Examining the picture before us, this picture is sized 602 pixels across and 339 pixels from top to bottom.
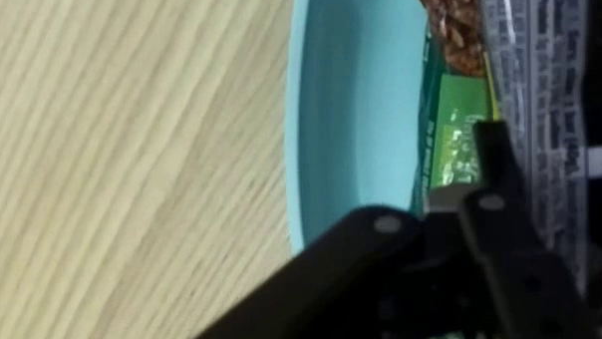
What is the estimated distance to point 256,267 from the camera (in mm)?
254

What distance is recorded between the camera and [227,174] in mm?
243

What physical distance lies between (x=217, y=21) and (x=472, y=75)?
8.3cm

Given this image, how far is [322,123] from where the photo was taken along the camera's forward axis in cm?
21.3

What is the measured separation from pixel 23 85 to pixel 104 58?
0.093 ft

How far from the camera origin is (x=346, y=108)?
0.733 ft

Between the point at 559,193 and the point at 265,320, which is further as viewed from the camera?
the point at 559,193

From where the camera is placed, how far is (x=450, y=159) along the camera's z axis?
0.639ft

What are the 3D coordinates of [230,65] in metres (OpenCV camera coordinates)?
(-0.021, -0.032, 0.230)

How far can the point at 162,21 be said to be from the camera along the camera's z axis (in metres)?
0.229

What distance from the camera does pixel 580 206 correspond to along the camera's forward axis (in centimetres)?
14.2

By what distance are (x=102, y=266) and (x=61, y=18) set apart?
0.276 feet

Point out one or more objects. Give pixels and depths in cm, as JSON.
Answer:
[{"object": "teal tray", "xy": [319, 41], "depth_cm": 20.0}]

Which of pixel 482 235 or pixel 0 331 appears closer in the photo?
pixel 482 235

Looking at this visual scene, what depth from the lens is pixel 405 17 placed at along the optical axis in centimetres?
21.3

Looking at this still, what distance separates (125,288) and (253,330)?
0.175m

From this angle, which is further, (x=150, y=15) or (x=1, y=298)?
(x=1, y=298)

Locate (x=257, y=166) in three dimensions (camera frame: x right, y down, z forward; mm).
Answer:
(-13, -1, 240)
